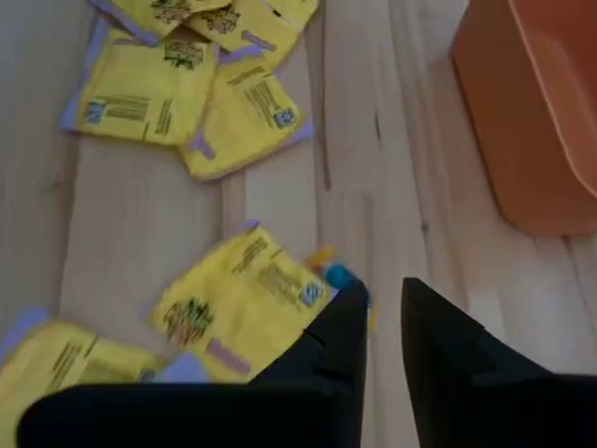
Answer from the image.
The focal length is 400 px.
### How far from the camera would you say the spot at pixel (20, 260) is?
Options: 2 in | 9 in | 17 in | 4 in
9 in

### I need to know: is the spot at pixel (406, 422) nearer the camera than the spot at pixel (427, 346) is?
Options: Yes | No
No

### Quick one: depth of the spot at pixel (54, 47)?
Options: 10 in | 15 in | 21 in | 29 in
10 in

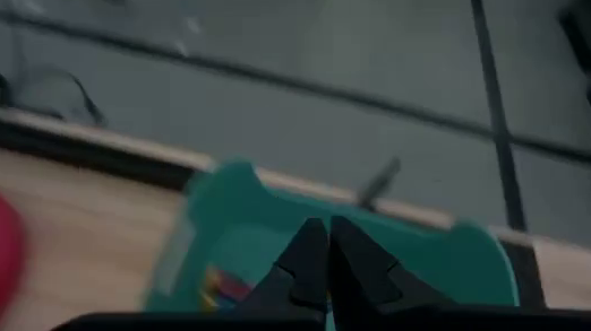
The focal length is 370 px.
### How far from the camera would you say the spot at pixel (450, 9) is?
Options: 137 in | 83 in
83 in

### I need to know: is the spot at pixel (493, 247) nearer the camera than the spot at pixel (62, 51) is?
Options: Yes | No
Yes

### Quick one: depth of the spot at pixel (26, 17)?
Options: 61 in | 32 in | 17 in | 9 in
61 in

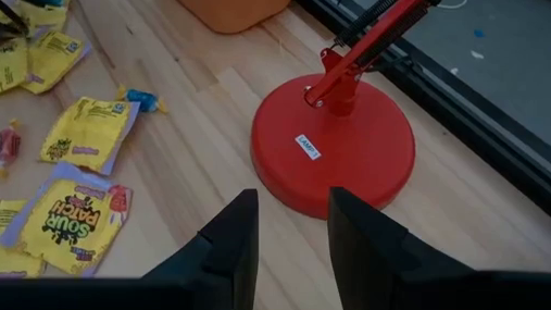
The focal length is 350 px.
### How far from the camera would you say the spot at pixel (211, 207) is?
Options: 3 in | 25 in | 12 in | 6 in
12 in

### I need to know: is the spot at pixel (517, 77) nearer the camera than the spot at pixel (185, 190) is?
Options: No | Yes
No

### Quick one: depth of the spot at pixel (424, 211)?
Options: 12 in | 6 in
12 in

